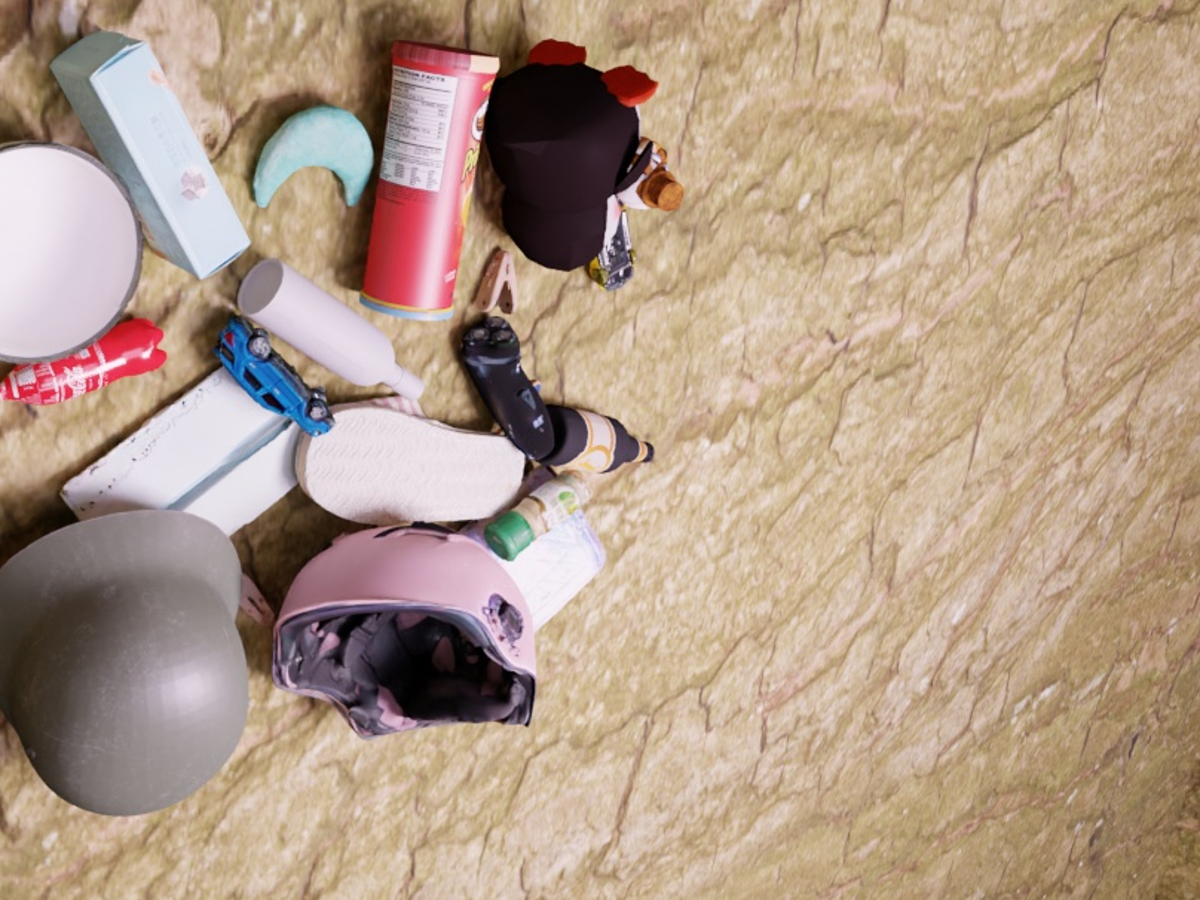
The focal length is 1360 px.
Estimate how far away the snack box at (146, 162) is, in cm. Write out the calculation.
Edge pixels: (86, 35), (219, 271)
Actual size across the line of sight ≈ 19.4 cm
Size in pixels = √((219 − 86)² + (271 − 35)²) = 271 px
Distance = focal length × actual size / size in pixels = 1360 × 19.4 / 271 = 97.4 cm
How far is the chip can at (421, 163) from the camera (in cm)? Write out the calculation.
Edge pixels: (449, 47), (396, 317)
Actual size across the line of sight ≈ 22.6 cm
Size in pixels = √((449 − 396)² + (317 − 47)²) = 275 px
Distance = focal length × actual size / size in pixels = 1360 × 22.6 / 275 = 111.8 cm
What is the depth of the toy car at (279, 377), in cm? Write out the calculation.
Edge pixels: (223, 327), (326, 433)
Actual size across the line of sight ≈ 11.9 cm
Size in pixels = √((326 − 223)² + (433 − 327)²) = 148 px
Distance = focal length × actual size / size in pixels = 1360 × 11.9 / 148 = 109.4 cm
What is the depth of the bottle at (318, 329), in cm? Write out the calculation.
Edge pixels: (245, 275), (422, 393)
Actual size across the line of sight ≈ 17.9 cm
Size in pixels = √((422 − 245)² + (393 − 275)²) = 213 px
Distance = focal length × actual size / size in pixels = 1360 × 17.9 / 213 = 114.3 cm
